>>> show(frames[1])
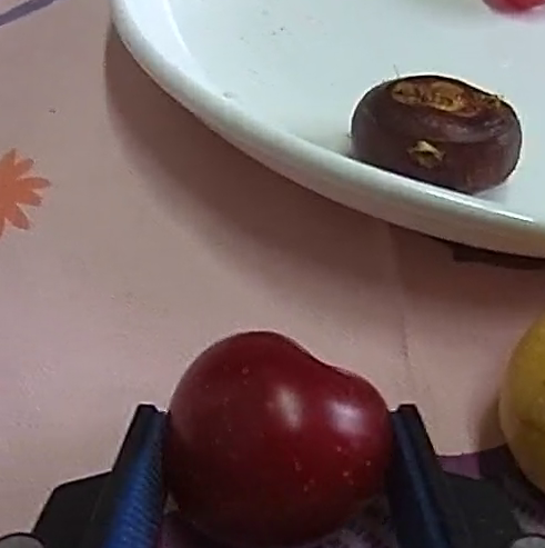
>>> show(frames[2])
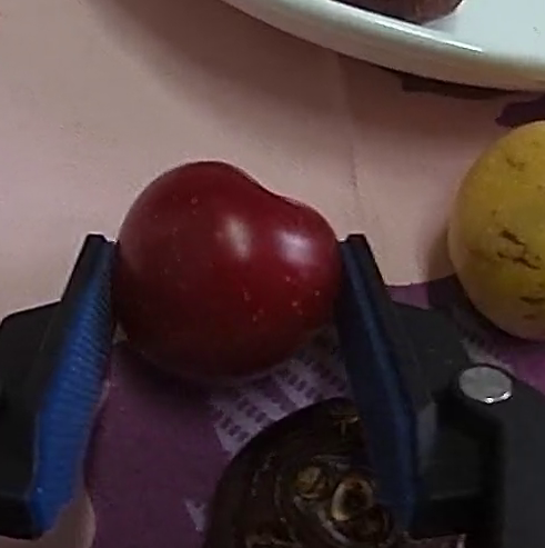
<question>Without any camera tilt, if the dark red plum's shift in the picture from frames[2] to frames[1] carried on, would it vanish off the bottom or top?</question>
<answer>bottom</answer>
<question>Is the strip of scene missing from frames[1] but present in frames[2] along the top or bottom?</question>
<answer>bottom</answer>
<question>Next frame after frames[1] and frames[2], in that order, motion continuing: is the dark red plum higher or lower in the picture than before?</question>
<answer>higher</answer>
